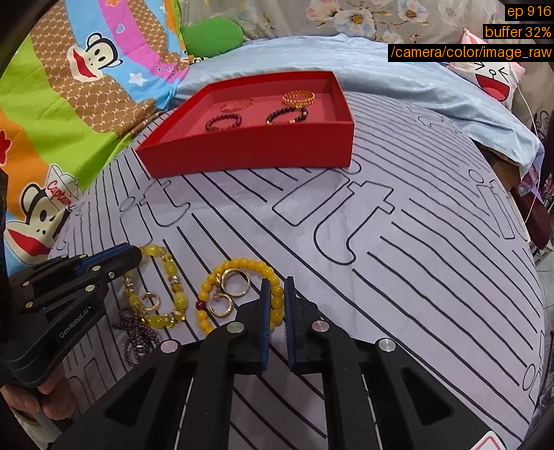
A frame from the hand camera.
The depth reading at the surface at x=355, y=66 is 37 cm.
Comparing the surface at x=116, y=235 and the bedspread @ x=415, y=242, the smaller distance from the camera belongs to the bedspread @ x=415, y=242.
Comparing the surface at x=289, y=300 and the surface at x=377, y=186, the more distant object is the surface at x=377, y=186.
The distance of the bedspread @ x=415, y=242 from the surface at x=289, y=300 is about 11 cm.
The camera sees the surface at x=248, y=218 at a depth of 18 cm.
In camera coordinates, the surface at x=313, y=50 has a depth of 53 cm.
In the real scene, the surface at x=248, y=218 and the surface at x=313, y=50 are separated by 73 cm, point to point.
